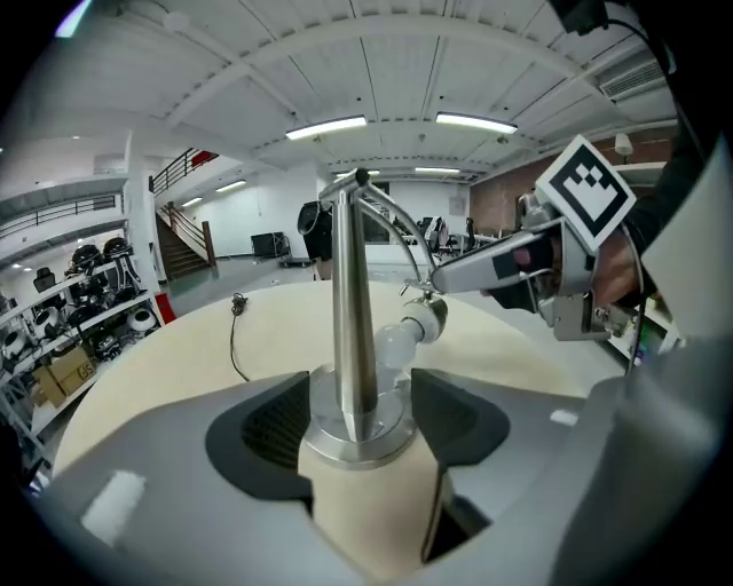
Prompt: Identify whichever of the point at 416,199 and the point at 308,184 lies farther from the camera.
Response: point at 416,199

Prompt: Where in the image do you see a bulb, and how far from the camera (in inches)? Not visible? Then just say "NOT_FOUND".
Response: 395,342, 6.5 inches

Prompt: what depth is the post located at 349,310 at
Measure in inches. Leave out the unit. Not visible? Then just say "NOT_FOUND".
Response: 5.2

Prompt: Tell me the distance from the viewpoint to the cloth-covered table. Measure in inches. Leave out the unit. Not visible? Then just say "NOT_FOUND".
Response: NOT_FOUND

